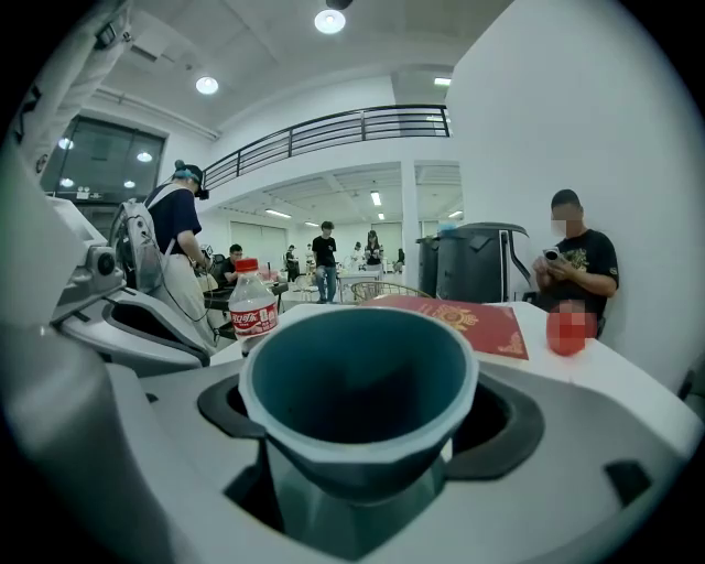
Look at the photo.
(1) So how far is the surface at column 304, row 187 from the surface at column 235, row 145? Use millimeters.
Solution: Around 2266 mm
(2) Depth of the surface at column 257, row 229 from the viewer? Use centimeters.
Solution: Around 551.5 cm
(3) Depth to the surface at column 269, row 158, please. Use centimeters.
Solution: Around 287.2 cm
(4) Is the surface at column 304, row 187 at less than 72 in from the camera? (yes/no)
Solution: No
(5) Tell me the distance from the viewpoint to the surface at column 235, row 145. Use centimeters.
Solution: Around 296.4 cm
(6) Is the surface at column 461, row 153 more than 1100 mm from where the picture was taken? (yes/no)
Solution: Yes
